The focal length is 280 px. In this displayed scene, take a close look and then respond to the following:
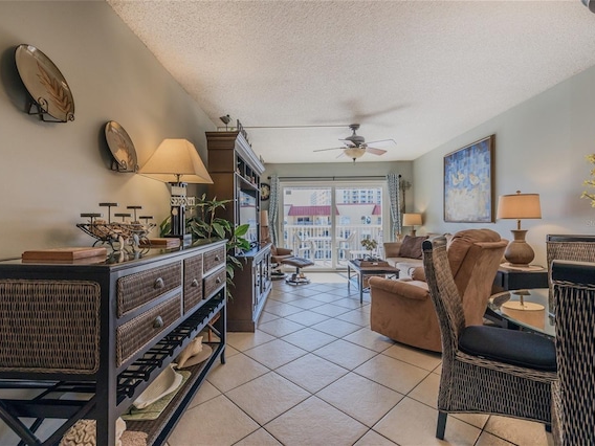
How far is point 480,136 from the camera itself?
414 cm

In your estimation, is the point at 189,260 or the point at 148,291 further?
the point at 189,260

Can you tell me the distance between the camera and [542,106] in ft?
10.1

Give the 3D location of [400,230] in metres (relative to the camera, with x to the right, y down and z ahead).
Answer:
(2.34, 0.18, 6.47)

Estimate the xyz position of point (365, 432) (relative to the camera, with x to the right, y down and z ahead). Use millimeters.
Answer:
(372, 1173, 1568)

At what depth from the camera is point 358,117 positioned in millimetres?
3687

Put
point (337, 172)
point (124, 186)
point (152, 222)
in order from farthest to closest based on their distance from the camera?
point (337, 172) → point (152, 222) → point (124, 186)

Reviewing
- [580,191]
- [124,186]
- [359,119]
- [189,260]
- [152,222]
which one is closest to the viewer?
[189,260]

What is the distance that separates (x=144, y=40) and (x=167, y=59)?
26cm

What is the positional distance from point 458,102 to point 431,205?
274 cm

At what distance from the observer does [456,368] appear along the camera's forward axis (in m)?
1.52

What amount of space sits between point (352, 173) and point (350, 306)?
356 centimetres

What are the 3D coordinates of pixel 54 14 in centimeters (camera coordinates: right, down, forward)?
(-117, -101, 130)

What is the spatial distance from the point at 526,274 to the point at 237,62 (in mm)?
3357

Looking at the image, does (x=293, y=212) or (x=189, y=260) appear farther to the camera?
(x=293, y=212)

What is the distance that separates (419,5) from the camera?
68.7 inches

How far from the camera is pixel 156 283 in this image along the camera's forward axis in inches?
46.3

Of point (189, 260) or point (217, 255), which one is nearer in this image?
point (189, 260)

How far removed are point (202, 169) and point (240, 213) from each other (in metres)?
1.51

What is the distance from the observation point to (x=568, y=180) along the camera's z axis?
2.79 meters

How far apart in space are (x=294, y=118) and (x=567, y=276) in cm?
341

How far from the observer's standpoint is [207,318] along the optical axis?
6.30ft

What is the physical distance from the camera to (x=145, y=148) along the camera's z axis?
2.10m
